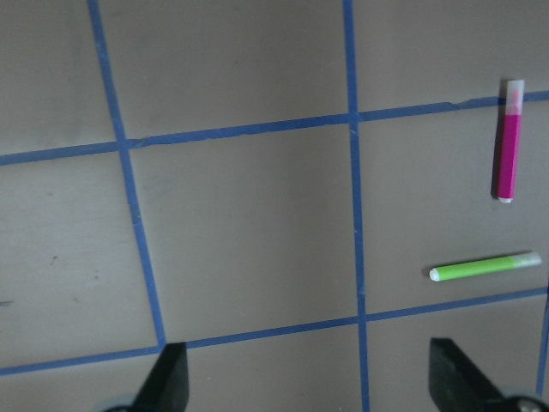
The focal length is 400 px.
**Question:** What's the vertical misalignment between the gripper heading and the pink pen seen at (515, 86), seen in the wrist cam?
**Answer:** Should be 15.3 centimeters up.

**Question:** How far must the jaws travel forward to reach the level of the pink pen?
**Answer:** 27.2 centimeters forward.

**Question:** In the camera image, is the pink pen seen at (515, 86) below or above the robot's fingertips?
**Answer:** The pink pen seen at (515, 86) appears above the robot's fingertips in the camera image.

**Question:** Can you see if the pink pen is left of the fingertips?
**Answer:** Nope

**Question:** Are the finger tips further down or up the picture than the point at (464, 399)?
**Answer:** In the picture, the finger tips appear further up.

